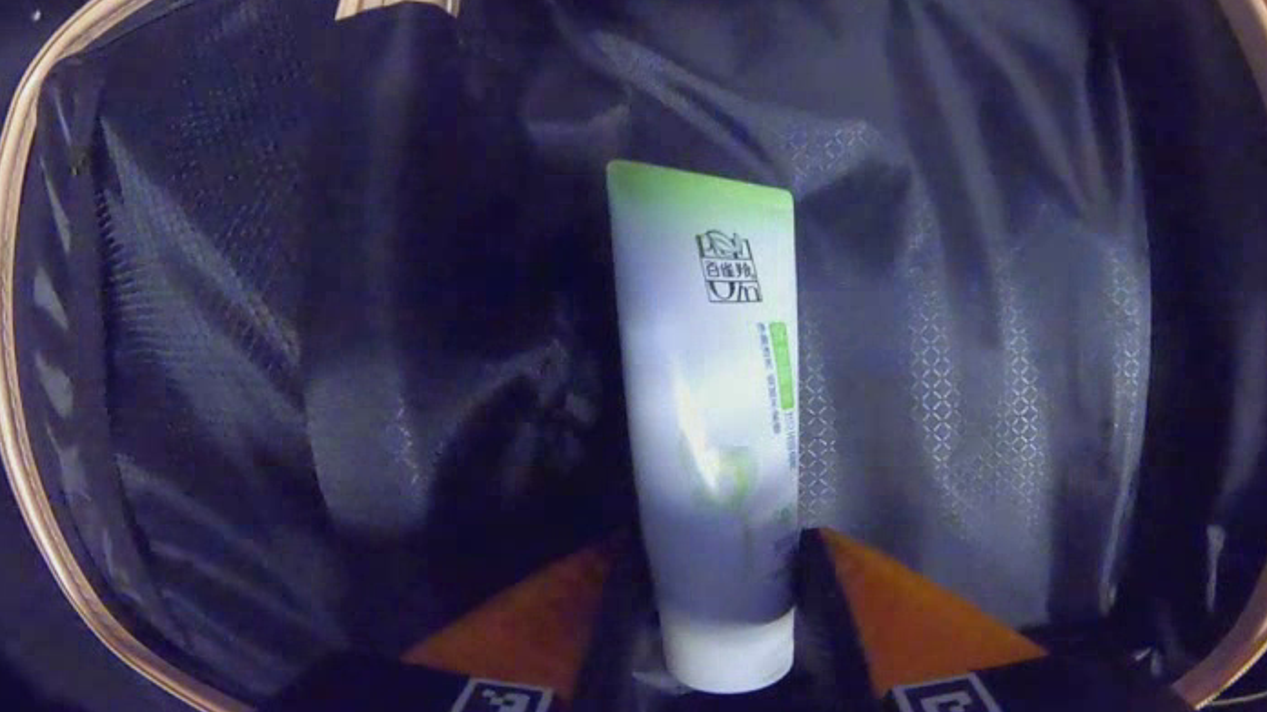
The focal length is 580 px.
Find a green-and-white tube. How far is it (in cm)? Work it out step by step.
Pixel: (705, 388)
Edges: (628, 429), (799, 423)
Span in the image = sqrt((799 - 628)^2 + (429 - 423)^2) = 171 px
Actual span ≈ 3.4 cm
Distance from the camera = focal length * actual span / span in the image = 580 * 3.4 / 171 = 11.5 cm
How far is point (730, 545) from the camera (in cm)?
11.0
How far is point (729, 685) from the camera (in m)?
0.114
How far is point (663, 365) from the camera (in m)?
0.108
